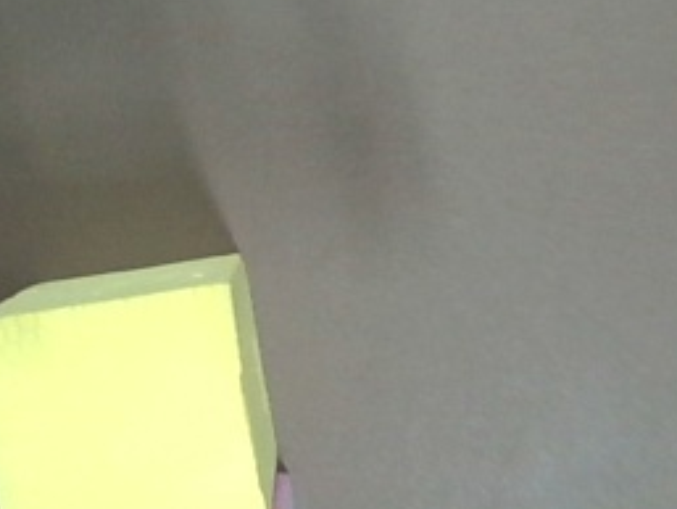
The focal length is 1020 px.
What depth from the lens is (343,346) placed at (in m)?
0.296

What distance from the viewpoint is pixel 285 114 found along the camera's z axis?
0.946ft

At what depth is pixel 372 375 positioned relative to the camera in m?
0.297

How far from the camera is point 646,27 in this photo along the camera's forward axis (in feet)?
0.942

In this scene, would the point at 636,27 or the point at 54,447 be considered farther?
the point at 636,27

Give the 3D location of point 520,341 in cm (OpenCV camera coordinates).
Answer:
(5.3, 2.5, 29.7)

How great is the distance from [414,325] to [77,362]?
0.104 metres

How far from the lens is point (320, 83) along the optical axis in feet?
0.943

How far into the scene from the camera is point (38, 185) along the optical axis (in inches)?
11.38

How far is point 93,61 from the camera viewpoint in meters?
0.286

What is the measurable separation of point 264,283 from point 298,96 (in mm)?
54

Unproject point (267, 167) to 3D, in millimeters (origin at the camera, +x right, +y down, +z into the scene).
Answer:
(-19, -25, 290)

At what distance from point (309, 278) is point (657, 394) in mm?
109

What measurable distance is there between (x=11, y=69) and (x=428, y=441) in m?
0.157

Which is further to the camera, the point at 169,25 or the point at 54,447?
the point at 169,25

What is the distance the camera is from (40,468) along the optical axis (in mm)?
229

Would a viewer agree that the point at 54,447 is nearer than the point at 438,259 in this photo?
Yes

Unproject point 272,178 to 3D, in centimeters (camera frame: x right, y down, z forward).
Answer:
(-1.8, -2.2, 29.0)

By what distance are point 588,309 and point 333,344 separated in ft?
0.247

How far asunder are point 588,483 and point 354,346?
0.082m

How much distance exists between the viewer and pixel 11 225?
290mm
